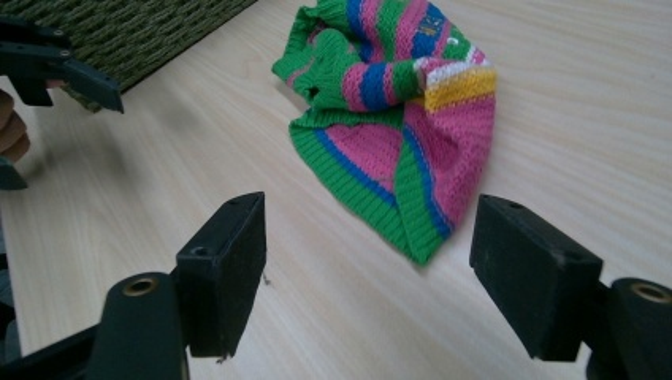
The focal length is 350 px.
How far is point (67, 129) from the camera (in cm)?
34.5
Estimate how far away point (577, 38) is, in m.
0.229
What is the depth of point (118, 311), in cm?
5.8
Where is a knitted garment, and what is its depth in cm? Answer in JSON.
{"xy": [390, 75], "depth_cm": 19.1}
